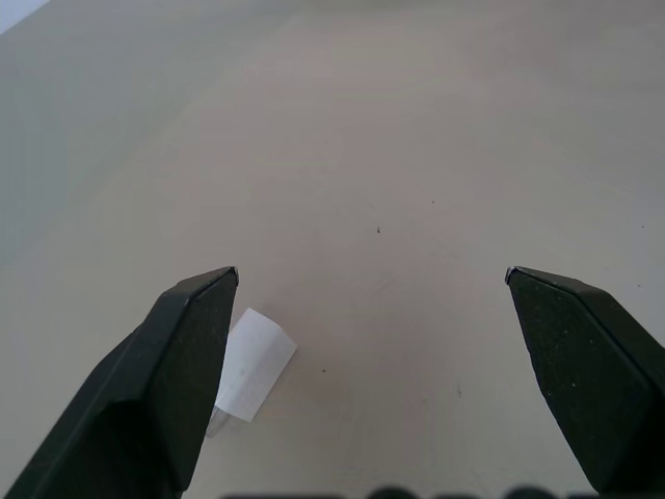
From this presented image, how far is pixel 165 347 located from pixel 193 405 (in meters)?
0.015

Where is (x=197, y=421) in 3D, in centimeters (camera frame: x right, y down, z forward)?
(-2.4, 3.1, 7.4)

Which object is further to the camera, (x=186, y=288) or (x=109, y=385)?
(x=186, y=288)

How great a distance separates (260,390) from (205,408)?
0.368 feet

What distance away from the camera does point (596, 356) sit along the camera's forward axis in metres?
0.069

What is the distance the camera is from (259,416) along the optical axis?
0.590 feet

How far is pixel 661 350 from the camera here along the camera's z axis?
2.46 inches

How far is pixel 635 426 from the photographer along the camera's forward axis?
0.061 meters

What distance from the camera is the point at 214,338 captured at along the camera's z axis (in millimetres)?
85

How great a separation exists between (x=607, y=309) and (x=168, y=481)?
0.266 ft

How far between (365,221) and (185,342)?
0.172 meters

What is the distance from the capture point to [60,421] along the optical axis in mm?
58

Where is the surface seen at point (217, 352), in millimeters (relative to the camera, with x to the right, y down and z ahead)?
(-24, 21, 86)

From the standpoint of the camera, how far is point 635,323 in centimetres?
6.8

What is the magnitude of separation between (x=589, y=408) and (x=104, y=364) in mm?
82

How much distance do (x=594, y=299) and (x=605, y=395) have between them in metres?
0.017

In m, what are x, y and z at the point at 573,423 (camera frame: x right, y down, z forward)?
(0.045, 0.033, 0.076)

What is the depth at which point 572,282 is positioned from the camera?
0.082 metres

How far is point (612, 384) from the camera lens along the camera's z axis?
65 millimetres
